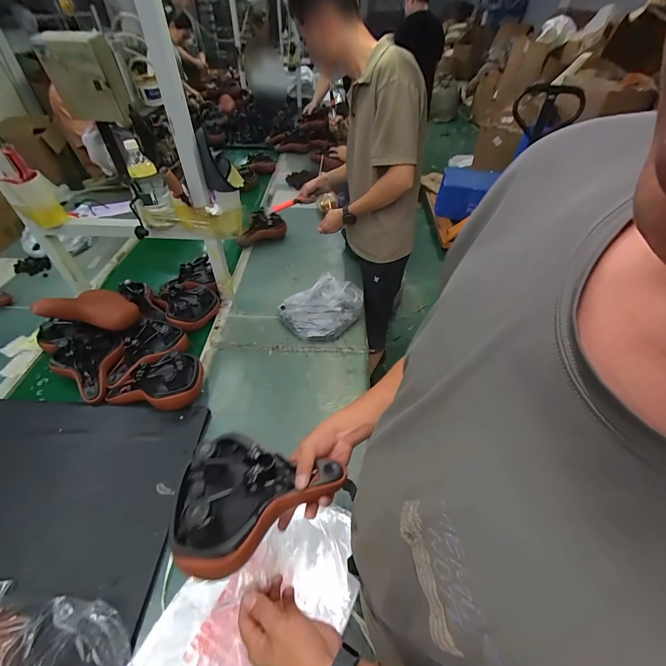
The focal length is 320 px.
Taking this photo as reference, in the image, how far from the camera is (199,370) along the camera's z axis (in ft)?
3.041

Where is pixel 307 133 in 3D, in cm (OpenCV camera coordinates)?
(-18.1, -142.5, 226.7)

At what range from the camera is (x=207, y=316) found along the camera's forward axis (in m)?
1.102

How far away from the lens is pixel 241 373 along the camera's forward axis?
3.188 feet

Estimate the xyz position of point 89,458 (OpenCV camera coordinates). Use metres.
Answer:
(-0.586, 0.302, 0.765)

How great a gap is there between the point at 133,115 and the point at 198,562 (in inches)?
81.46

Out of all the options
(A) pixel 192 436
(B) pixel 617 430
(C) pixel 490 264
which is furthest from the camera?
(A) pixel 192 436

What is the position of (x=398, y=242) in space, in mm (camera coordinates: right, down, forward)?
(238, -325, 1146)

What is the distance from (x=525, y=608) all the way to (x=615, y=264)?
17.8cm

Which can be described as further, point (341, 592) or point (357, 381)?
point (357, 381)

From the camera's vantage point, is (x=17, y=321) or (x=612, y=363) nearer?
(x=612, y=363)

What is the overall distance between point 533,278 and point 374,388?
38.2 cm

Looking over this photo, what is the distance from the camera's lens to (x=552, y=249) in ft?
0.639

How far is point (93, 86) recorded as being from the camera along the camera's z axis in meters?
1.641

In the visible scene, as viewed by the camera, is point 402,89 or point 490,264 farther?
point 402,89

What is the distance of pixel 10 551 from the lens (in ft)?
2.112

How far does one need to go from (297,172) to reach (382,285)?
120.7 centimetres

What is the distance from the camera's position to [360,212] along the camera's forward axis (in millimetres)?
1118

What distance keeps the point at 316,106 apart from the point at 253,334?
1974mm

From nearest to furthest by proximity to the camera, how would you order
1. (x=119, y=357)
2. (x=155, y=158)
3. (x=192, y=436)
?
(x=192, y=436) → (x=119, y=357) → (x=155, y=158)

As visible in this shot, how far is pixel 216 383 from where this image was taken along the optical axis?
942mm

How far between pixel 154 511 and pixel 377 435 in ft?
2.051

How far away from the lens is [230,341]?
1047 millimetres
